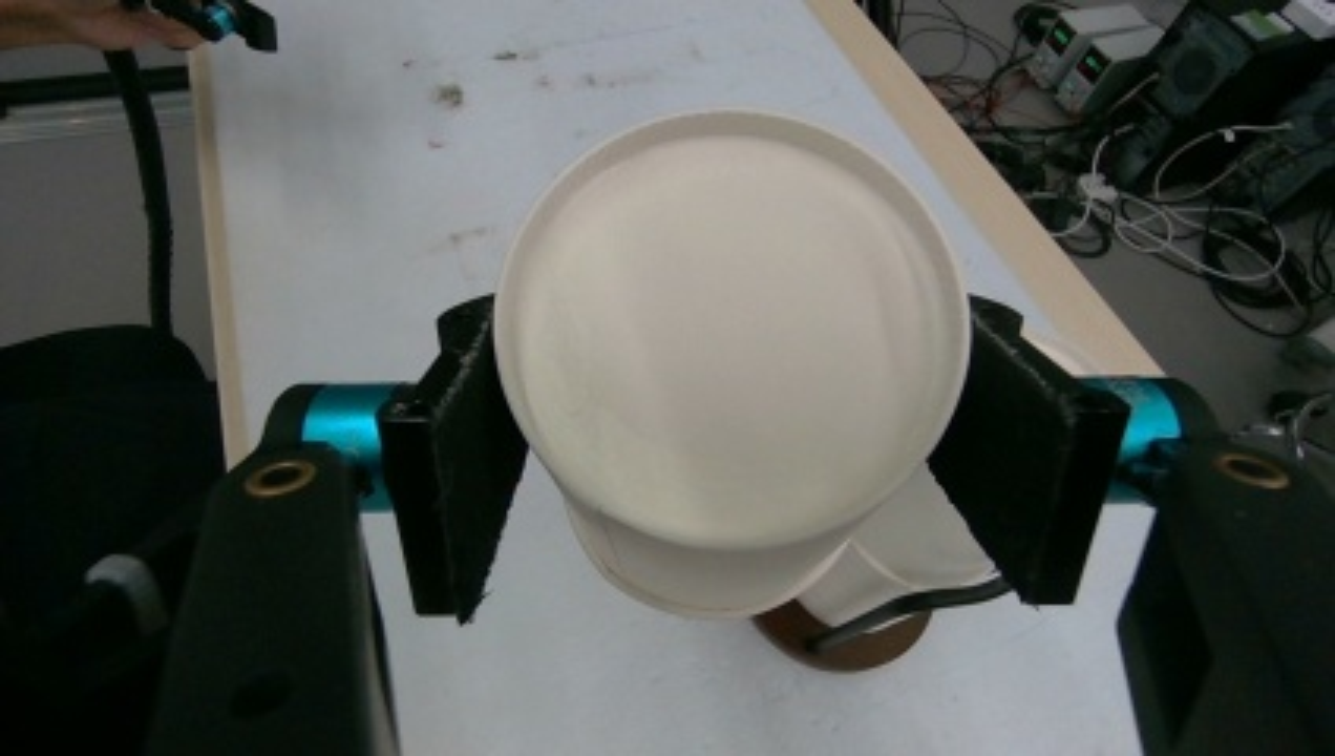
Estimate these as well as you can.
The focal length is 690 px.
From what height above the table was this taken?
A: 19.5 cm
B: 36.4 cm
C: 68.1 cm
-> B: 36.4 cm
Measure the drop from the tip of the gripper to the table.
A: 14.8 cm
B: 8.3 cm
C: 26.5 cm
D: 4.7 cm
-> C: 26.5 cm
